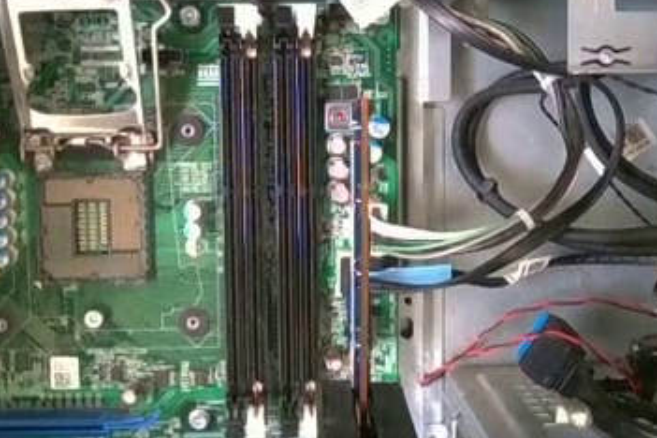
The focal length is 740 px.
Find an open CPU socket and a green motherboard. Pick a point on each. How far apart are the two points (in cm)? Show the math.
Open CPU socket: at (90, 225), depth ≈ 28.6 cm
Green motherboard: at (102, 337), depth ≈ 29.0 cm
Offset across the image ≈ 4.5 cm
Depth offset = 29.0 − 28.6 = 0.4 cm
Total distance = √(offset across the image² + depth offset²) = √(4.5² + 0.4²) = 4.5 cm
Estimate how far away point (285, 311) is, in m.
0.285
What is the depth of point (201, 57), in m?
0.282
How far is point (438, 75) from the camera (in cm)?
29.0
